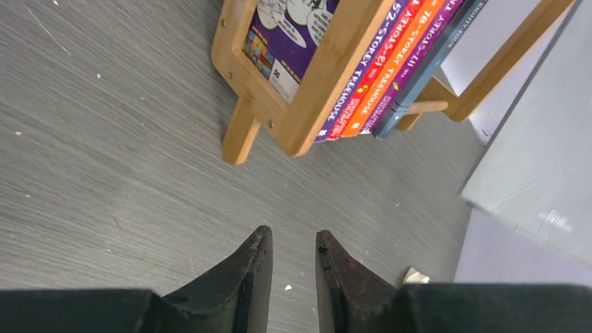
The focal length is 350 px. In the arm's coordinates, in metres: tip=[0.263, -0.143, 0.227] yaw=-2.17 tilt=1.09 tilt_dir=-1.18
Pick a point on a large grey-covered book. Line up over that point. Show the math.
Large grey-covered book: at (554, 178)
Spot straight below the gripper: (117, 208)
Gap right in the image ≈ 0.250 m
Gap up in the image ≈ 0.026 m
Image right, in the arm's axes = (cos(yaw), sin(yaw)) = (cos(-2.17), sin(-2.17)) = (-0.564, -0.826)
Image up, in the arm's axes = (-sin(yaw), cos(yaw)) = (0.826, -0.564)
Move = gap right × image right + gap up × image up = 0.250 × (-0.564, -0.826) + 0.026 × (0.826, -0.564) = (-0.120, -0.221) m
Goal = tip + move = (0.263, -0.143) + (-0.120, -0.221) = (0.143, -0.364) m
Distance to move = √((-0.120)² + (-0.221)²) = 0.251 m
Lined up before moving (within 0.02 m)? 0.251 ≥ 0.02, so no
